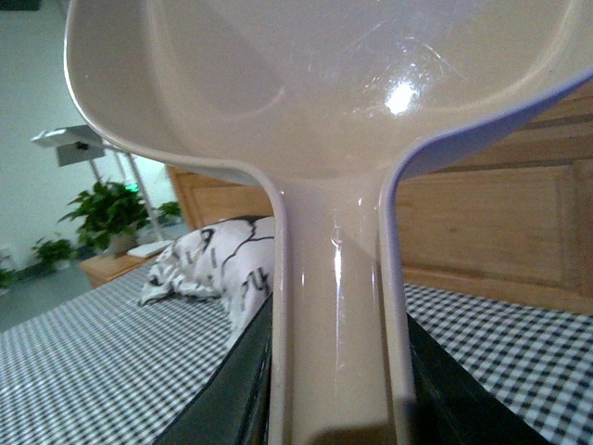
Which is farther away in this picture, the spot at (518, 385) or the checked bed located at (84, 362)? the checked bed located at (84, 362)
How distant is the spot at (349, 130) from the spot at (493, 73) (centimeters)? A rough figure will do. about 6 centimeters
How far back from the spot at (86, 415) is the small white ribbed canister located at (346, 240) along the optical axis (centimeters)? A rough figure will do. I can't answer that: there isn't a small white ribbed canister in the photo.
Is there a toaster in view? no
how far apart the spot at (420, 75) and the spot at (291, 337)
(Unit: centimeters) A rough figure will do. about 13 centimeters
